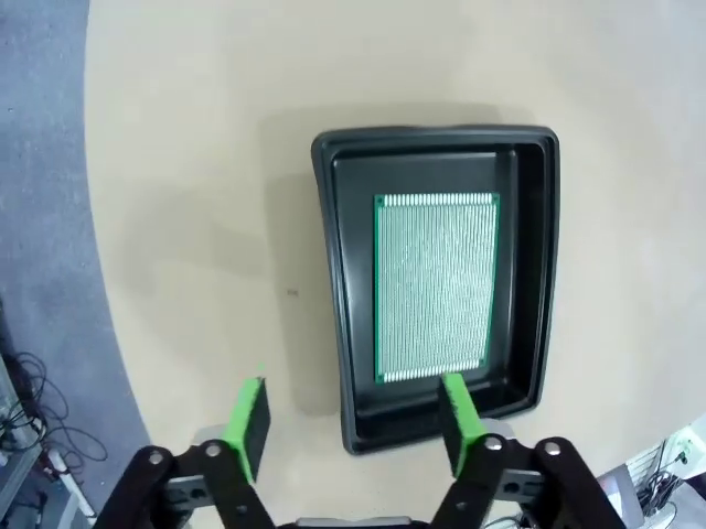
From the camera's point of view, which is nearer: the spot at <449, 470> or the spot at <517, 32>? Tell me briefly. The spot at <517, 32>, I think.
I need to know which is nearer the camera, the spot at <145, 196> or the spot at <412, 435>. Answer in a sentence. The spot at <145, 196> is nearer.
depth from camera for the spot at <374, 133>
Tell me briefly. About 179 mm.
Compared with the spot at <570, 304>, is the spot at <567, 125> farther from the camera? No
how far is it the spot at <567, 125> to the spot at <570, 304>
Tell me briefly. ~132 mm
